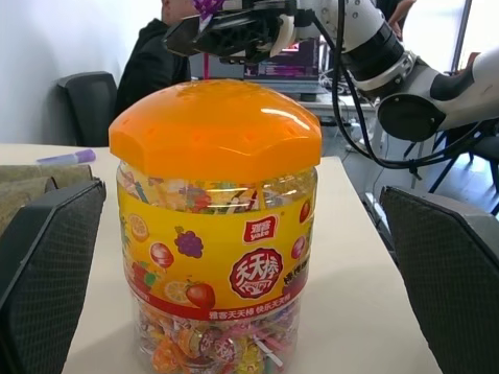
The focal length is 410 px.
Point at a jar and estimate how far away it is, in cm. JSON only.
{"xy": [220, 155], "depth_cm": 20.2}
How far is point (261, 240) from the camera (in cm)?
21.8
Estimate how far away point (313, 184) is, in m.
0.241
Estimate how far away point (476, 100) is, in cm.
38.0
